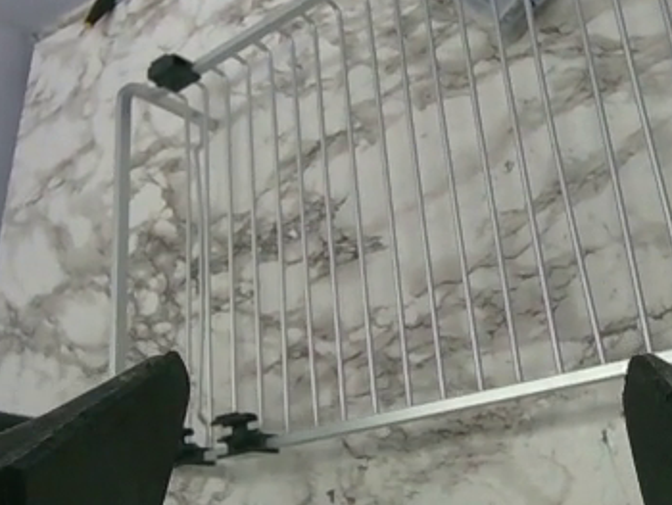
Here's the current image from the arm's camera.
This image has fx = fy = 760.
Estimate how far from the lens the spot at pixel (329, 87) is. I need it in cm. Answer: 60.0cm.
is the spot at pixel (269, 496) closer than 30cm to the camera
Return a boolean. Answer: False
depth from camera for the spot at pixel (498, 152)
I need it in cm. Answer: 47.9cm.
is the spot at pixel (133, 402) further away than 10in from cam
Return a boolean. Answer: False
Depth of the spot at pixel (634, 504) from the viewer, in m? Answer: 0.369m.
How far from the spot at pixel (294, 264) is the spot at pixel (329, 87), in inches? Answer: 5.6in.
